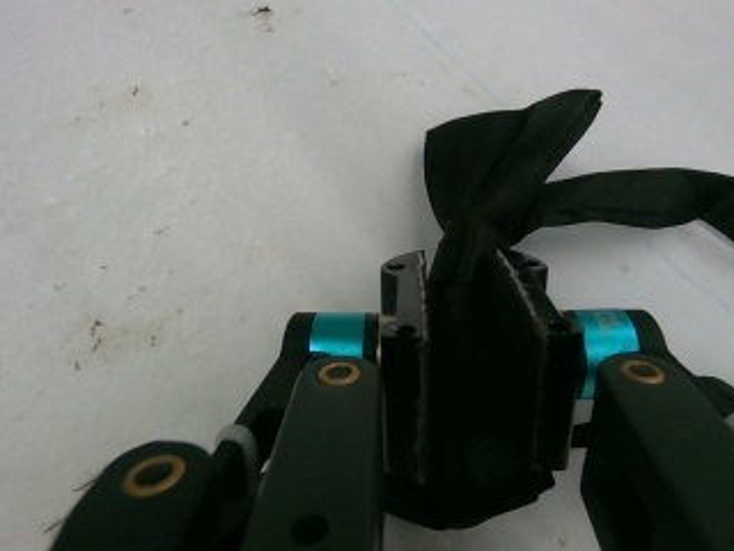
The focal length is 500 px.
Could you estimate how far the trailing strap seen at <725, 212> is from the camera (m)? 0.115 meters.
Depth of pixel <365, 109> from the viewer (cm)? Estimated at 15.0 centimeters.
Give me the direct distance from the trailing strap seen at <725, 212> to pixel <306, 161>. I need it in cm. I get 11.0 centimeters.
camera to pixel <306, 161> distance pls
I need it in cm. It's 14.2 centimeters away.
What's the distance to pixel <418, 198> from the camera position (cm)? Approximately 13.6 centimeters.
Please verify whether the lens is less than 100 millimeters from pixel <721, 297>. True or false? false
